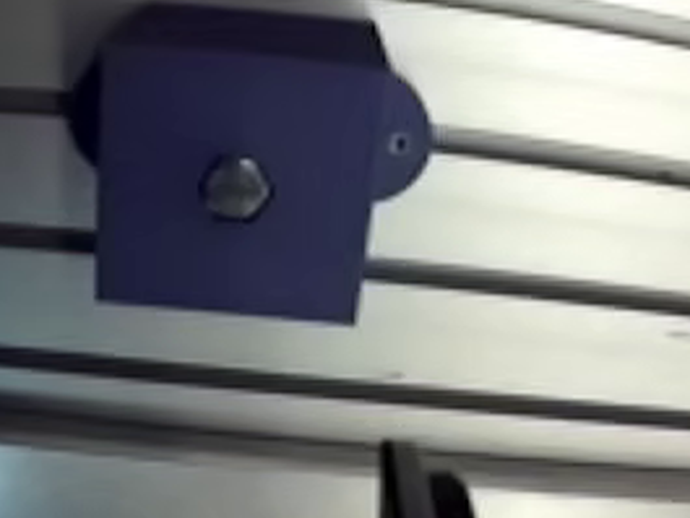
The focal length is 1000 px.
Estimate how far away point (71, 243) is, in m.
0.350
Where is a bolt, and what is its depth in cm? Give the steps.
Position in the image: (235, 188)
Opposite edges: (204, 188), (272, 188)
Apparent size = 272 - 204 = 68 px
True size ≈ 1.8 cm
Distance from the camera = focal length · true size / apparent size = 1000 · 1.8 / 68 = 26.5 cm
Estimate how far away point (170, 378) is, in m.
0.376
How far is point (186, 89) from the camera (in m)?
0.250
